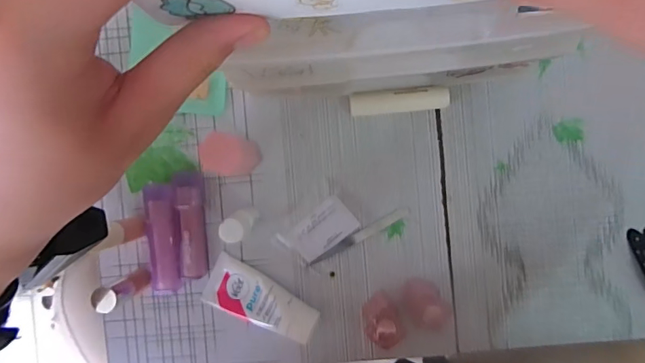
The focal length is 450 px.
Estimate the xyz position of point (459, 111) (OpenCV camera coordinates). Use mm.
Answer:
(112, -57, 374)

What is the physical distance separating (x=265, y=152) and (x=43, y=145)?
0.24 metres

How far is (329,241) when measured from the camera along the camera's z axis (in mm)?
381

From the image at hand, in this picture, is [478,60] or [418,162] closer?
[478,60]

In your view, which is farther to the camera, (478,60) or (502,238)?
(502,238)

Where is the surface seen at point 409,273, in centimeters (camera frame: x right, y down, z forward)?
(7.3, 7.6, 37.8)

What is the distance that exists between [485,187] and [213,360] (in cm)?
27.1

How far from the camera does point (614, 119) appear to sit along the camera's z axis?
1.201 feet

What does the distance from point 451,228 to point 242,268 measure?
6.97 inches

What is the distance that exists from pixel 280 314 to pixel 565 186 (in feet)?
0.84

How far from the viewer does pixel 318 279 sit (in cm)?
38.2

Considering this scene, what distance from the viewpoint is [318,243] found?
381 millimetres

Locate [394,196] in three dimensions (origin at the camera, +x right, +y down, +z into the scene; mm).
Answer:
(60, 13, 378)

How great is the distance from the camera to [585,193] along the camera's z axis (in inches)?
14.66

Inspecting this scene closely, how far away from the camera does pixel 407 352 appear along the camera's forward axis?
381mm

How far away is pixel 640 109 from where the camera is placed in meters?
0.36

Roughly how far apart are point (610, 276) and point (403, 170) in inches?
7.52

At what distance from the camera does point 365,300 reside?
1.252 ft

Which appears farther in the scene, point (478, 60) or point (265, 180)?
point (265, 180)

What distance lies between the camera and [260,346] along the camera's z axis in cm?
38.5

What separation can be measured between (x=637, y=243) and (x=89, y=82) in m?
0.41
